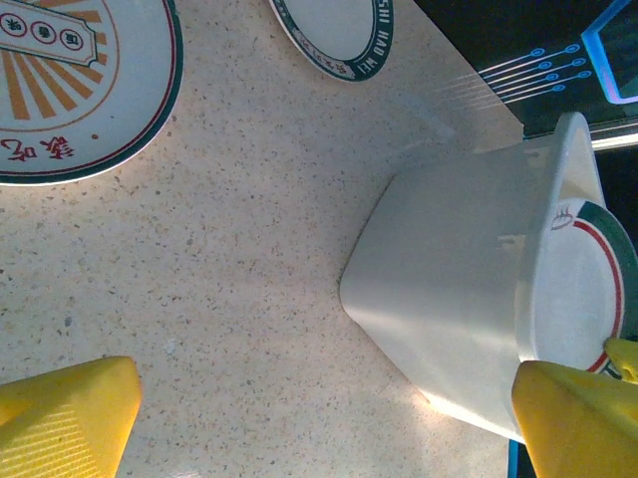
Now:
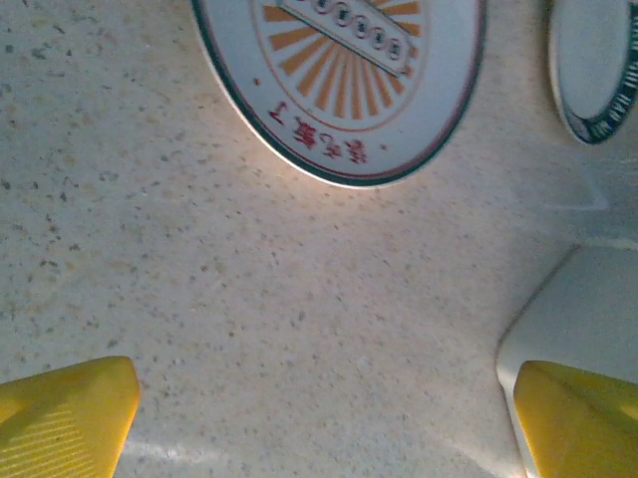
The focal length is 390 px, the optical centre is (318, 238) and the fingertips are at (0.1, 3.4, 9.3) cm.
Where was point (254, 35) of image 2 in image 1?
out of view
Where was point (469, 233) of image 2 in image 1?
[254, 193]
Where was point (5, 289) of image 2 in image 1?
out of view
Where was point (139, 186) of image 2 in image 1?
out of view
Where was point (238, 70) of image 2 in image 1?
out of view
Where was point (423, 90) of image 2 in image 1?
[126, 72]
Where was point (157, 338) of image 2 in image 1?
out of view
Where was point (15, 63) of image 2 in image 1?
out of view
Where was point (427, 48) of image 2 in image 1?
[114, 30]
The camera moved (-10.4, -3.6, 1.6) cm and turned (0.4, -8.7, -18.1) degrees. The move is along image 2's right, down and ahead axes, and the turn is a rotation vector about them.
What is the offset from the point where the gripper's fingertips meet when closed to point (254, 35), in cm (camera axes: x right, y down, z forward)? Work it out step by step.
Match in image 1: out of view, so can't triangulate
Depth by eye ≈ 16.8 cm
Right of the camera ≈ -2.8 cm
Down from the camera ≈ -8.9 cm
Offset = (right, down, depth) − fingertips = (-2.8, -8.9, 16.8) − (0.1, 3.4, 9.3) = (-2.9, -12.3, 7.5) cm
Between the fingers? no
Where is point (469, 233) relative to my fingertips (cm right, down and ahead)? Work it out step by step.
Match in image 1: (254, 193)
Lens distortion: small
Corrected for the turn = (254, 193) rotated by (-0.4, 8.7, 18.1) degrees = (329, 188)
Disparity in x = 329 − 469 = -140 px
Pixels from centre = 329 − 318 = 11 px
Depth = (focal length × move right − pixels from centre × move ahead) ÷ disparity = (390 × (-10.4) − 11 × 1.6) ÷ (-140) = (-4056 − 17.6) ÷ (-140) = -4073.6 ÷ (-140) = 29.1 cm
Right of the camera = (x − centre x) × depth ÷ focal length = (469 − 318) × 29.1 ÷ 390 = 11.3 cm
Down from the camera = (y − centre y) × depth ÷ focal length = (233 − 238) × 29.1 ÷ 390 = -0.4 cm
Offset = (right, down, depth) − fingertips = (11.3, -0.4, 29.1) − (0.1, 3.4, 9.3) = (11.2, -3.8, 19.8) cm
Between the fingers? no
